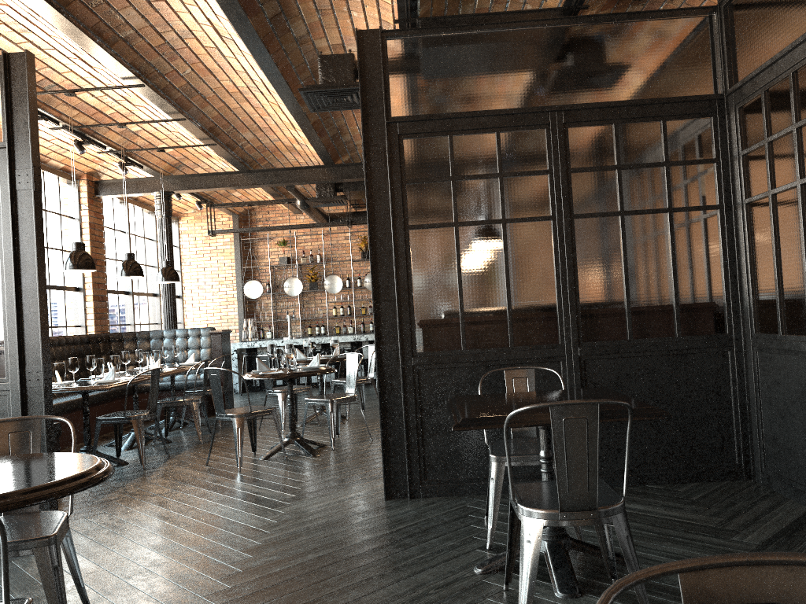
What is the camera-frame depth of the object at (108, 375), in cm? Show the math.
Edges: (95, 381), (115, 371)
Actual size parallel to the image plane ≈ 20.7 cm
Size in the image = √((115 − 95)² + (381 − 371)²) = 22 px
Focal length ≈ 700 px
Distance = focal length × actual size ÷ size in the image = 700 × 20.7 ÷ 22 = 658.6 cm
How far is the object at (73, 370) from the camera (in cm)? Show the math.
Edges: (74, 356), (74, 382)
Actual size parallel to the image plane ≈ 23.3 cm
Size in the image = 382 − 356 = 26 px
Distance = focal length × actual size ÷ size in the image = 700 × 23.3 ÷ 26 = 627.3 cm
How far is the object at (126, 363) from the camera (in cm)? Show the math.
Edges: (124, 349), (127, 374)
Actual size parallel to the image plane ≈ 25.4 cm
Size in the image = √((127 − 124)² + (374 − 349)²) = 25 px
Distance = focal length × actual size ÷ size in the image = 700 × 25.4 ÷ 25 = 711.2 cm
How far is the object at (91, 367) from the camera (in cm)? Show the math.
Edges: (91, 354), (91, 380)
Actual size parallel to the image plane ≈ 24.1 cm
Size in the image = 380 − 354 = 26 px
Distance = focal length × actual size ÷ size in the image = 700 × 24.1 ÷ 26 = 648.8 cm
